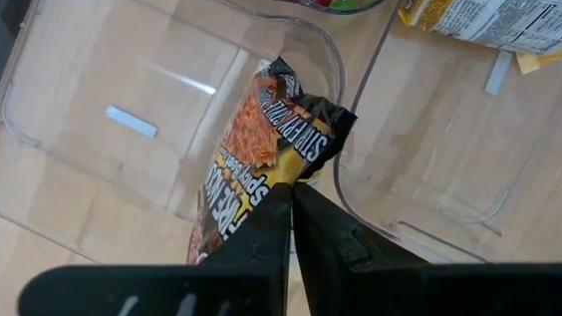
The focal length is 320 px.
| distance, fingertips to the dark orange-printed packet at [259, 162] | 2.3 centimetres. |
